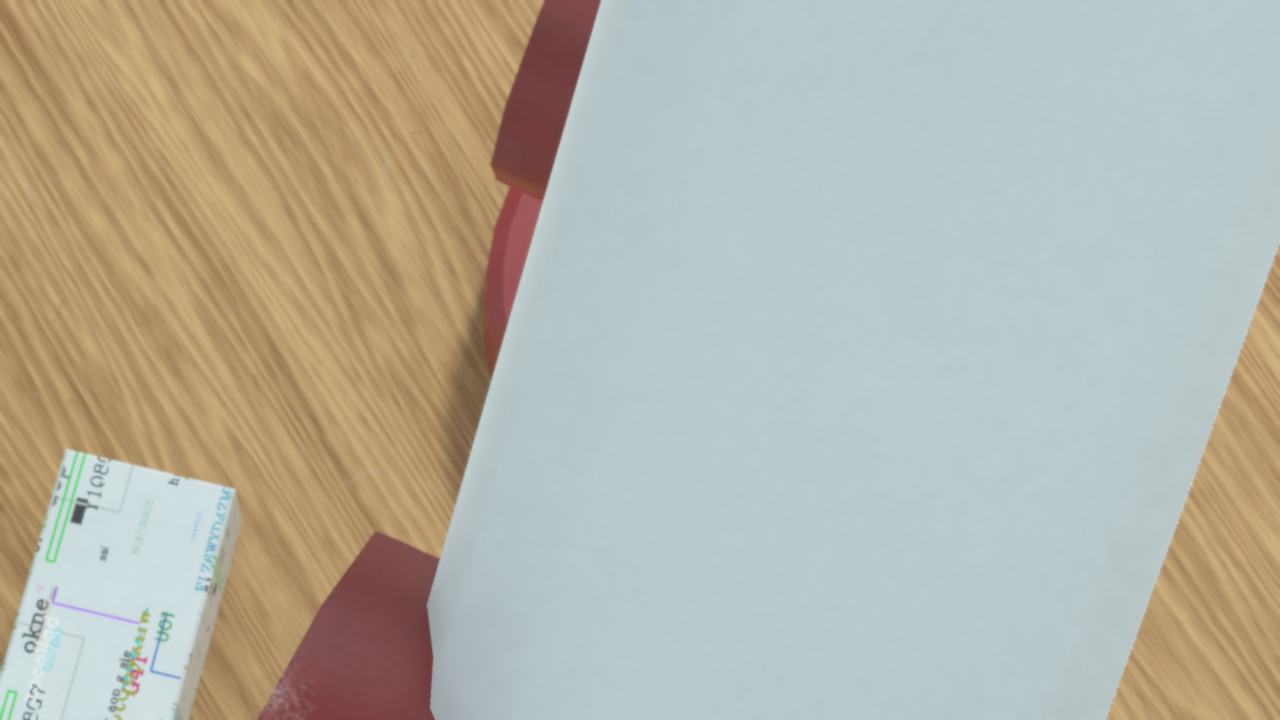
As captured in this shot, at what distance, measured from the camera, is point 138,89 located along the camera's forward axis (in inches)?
31.80

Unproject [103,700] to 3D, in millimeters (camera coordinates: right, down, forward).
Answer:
(-129, 82, 724)

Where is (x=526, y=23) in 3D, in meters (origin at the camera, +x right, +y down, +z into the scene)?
(-0.031, -0.092, 0.822)

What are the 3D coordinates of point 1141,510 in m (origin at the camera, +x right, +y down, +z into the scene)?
(0.050, 0.015, 0.303)

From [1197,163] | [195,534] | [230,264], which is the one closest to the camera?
[1197,163]

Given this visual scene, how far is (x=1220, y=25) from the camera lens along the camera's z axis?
280mm

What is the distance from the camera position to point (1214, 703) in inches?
30.91

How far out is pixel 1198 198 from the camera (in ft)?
0.940

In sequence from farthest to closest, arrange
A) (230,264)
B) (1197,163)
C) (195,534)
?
1. (230,264)
2. (195,534)
3. (1197,163)

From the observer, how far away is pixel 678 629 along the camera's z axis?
0.974ft

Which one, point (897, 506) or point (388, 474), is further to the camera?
point (388, 474)

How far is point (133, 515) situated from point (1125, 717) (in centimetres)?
26.0

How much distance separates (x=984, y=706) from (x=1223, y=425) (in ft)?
1.709

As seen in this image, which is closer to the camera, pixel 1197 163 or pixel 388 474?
pixel 1197 163

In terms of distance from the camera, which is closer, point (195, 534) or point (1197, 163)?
point (1197, 163)

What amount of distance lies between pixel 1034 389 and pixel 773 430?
0.025 meters

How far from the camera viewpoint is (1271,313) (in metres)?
0.817

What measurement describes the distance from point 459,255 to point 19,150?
0.120 meters

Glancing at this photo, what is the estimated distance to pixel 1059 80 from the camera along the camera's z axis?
277mm

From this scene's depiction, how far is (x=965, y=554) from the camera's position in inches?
11.52

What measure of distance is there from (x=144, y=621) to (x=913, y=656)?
1.510ft

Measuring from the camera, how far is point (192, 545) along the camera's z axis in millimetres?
736

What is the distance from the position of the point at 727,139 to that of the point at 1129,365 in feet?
0.146
